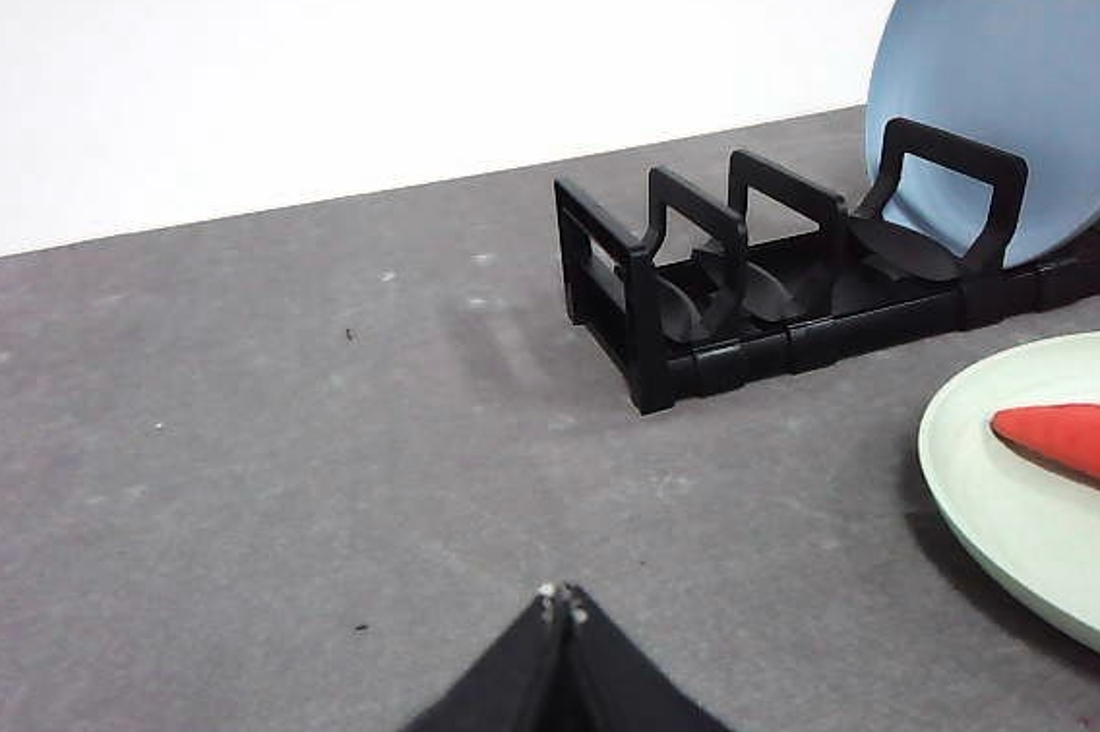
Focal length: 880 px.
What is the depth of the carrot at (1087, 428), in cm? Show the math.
Physical size ≈ 2.4 cm
Endpoints: (1077, 469), (1093, 405)
Size in pixels = √((1093 - 1077)² + (469 - 405)²) = 66 px
Distance from the camera = focal length · physical size / size in pixels = 880 · 2.4 / 66 = 32.0 cm
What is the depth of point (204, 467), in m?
0.396
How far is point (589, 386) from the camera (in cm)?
42.4
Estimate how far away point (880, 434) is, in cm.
36.5
